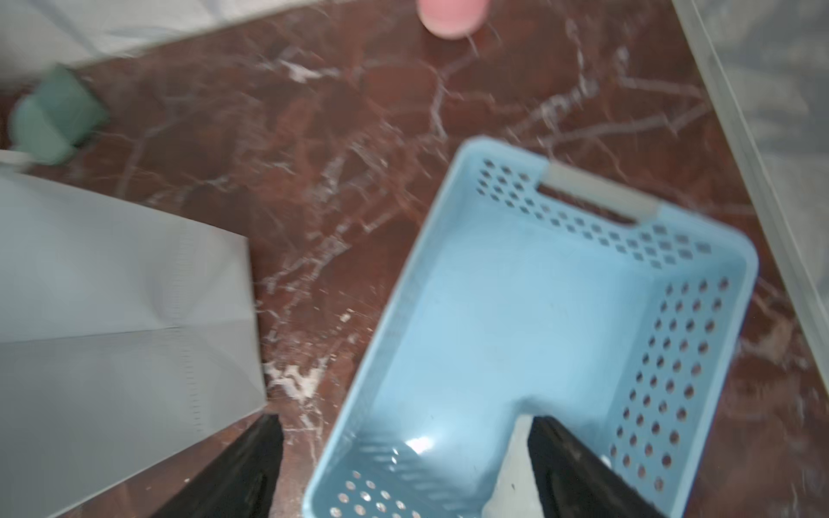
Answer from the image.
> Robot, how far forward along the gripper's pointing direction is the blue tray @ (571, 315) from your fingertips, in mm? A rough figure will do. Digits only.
167
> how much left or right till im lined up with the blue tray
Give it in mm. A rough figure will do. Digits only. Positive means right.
158
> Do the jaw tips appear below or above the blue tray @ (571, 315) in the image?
below
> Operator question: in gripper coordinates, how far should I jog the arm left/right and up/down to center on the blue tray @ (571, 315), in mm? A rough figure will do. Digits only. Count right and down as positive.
158, 81
